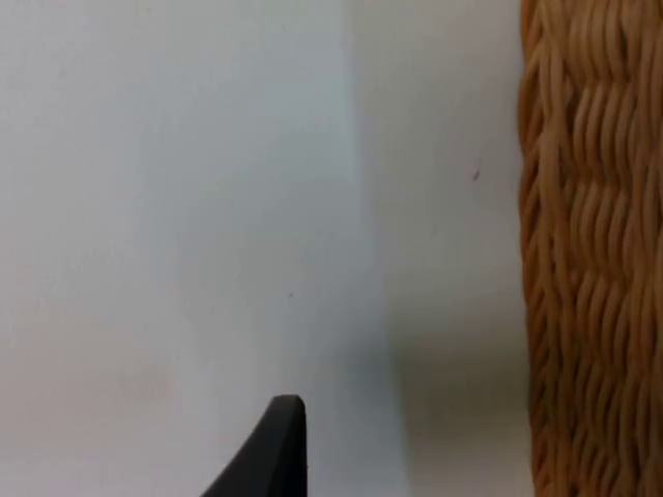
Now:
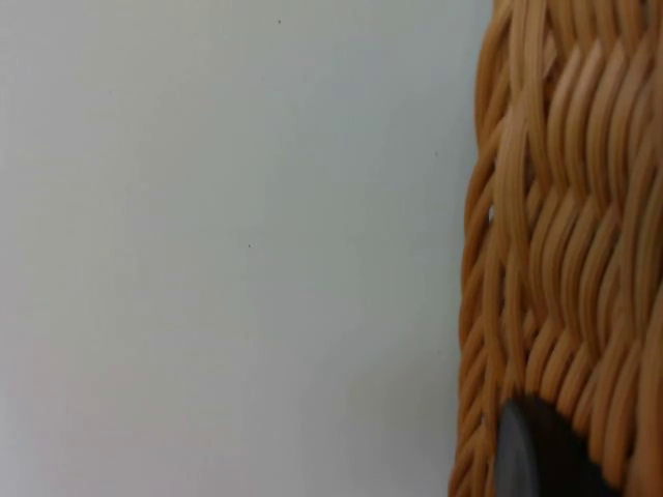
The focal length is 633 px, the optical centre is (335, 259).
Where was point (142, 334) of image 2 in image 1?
out of view
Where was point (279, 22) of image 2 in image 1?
out of view
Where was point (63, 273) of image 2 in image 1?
out of view
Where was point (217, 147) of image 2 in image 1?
out of view
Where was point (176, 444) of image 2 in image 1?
out of view
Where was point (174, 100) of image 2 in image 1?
out of view
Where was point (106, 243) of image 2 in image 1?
out of view
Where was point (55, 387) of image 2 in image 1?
out of view
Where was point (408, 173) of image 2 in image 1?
[259, 334]
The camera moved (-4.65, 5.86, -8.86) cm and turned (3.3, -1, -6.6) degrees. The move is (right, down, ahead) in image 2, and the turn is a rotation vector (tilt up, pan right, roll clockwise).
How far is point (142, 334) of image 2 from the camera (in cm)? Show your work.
In image 1: out of view, so can't triangulate
Depth by eye ≈ 20.8 cm
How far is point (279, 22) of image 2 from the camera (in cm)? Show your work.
In image 1: out of view, so can't triangulate
Depth by eye ≈ 20.8 cm
